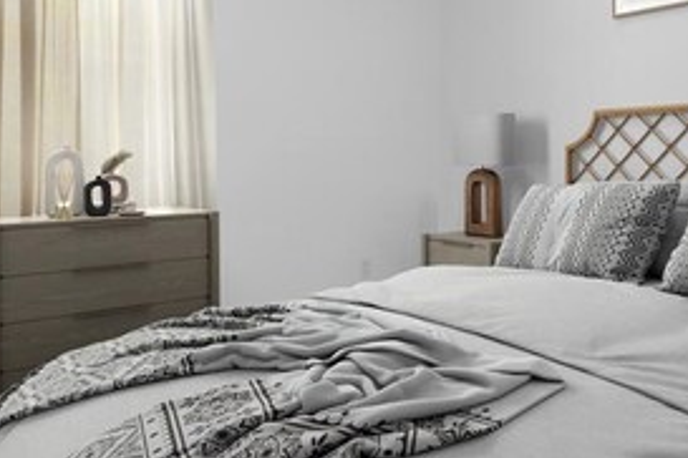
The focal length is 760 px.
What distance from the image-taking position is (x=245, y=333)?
5.72 feet

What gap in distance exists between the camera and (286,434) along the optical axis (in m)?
1.21

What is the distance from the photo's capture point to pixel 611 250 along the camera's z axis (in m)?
2.57

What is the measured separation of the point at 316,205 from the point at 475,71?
120cm

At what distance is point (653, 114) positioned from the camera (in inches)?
132

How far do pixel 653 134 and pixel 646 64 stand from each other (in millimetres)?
326

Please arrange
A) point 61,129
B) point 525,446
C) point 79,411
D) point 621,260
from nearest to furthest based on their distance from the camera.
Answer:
point 525,446 → point 79,411 → point 621,260 → point 61,129

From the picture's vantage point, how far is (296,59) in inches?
158

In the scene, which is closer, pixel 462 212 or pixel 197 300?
pixel 197 300

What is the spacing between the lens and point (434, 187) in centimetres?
462

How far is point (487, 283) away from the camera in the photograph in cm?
231

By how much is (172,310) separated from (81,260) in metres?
0.46

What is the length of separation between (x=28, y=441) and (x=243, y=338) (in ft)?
1.53

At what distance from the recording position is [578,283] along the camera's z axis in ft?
7.29

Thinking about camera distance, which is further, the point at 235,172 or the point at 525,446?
the point at 235,172

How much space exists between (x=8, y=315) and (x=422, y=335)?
6.27ft

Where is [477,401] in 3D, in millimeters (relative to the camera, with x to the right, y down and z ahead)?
(233, 294, 1351)

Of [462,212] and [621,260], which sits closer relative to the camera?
[621,260]

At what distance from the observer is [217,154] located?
12.4 feet

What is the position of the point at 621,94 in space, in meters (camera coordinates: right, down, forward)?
(1.30, -0.64, 3.49)

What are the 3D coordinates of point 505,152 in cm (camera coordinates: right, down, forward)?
(82, -40, 380)

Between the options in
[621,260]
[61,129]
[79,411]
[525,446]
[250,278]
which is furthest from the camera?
[250,278]

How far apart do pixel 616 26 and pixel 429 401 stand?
9.00ft
